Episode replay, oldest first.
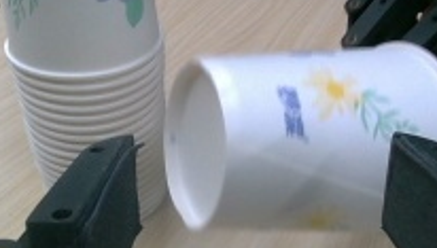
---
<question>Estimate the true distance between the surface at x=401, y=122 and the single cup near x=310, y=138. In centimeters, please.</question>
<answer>3.2 cm</answer>
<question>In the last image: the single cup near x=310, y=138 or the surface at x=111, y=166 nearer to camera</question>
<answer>The surface at x=111, y=166</answer>
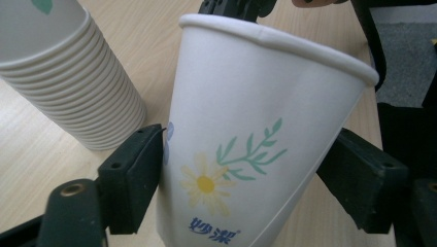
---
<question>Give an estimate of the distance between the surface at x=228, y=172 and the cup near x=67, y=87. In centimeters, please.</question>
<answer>14.2 cm</answer>
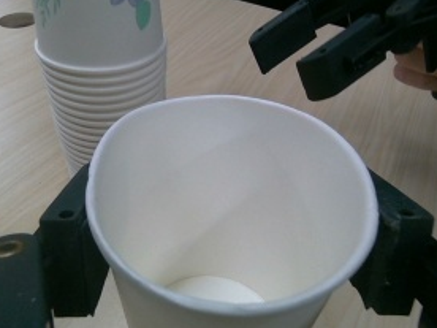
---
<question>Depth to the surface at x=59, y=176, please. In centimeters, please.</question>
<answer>24.1 cm</answer>
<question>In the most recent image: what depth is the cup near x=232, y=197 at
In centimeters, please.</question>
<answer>11.0 cm</answer>
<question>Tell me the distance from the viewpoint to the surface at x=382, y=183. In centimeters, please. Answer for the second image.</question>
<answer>6.3 cm</answer>
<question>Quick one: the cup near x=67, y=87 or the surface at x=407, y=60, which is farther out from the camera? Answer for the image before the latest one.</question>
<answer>The surface at x=407, y=60</answer>
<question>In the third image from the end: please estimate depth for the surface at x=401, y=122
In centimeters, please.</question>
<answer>15.1 cm</answer>
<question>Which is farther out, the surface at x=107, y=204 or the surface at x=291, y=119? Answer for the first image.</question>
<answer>The surface at x=291, y=119</answer>
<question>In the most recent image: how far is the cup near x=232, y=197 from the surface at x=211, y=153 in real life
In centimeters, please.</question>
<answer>1.8 cm</answer>
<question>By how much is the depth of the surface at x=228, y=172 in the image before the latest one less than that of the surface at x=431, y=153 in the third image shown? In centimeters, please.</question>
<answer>24.8 cm</answer>
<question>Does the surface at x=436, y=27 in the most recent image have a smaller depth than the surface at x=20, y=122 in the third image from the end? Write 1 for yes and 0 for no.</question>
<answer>1</answer>
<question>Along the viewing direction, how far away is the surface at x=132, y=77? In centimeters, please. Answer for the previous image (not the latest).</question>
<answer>27.0 cm</answer>
